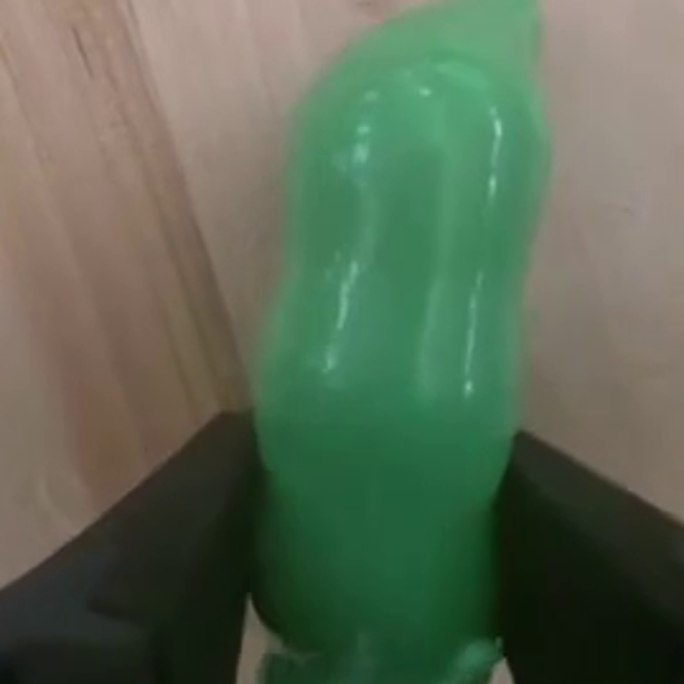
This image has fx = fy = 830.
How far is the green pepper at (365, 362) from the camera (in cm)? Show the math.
Real size ≈ 2.6 cm
Opposite edges: (259, 352), (517, 377)
Size in pixels = √((517 - 259)² + (377 - 352)²) = 259 px
Depth = focal length · real size / size in pixels = 830 · 2.6 / 259 = 8.3 cm
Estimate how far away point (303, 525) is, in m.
0.09
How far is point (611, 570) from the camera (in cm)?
6.8
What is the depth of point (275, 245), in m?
0.10
